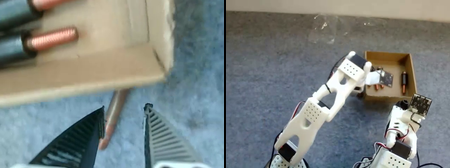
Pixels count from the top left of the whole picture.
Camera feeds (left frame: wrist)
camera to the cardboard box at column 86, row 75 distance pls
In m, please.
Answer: Looks like 0.097 m.
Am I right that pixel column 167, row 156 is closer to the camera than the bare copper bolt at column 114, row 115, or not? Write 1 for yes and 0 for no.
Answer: 1
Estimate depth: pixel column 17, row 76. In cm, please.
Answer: 11.7 cm.
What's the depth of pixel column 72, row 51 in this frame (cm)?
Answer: That's 13.2 cm.
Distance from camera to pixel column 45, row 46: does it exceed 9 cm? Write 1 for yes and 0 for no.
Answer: 1
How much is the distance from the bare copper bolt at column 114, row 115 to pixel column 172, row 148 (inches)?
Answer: It comes to 2.4 in.
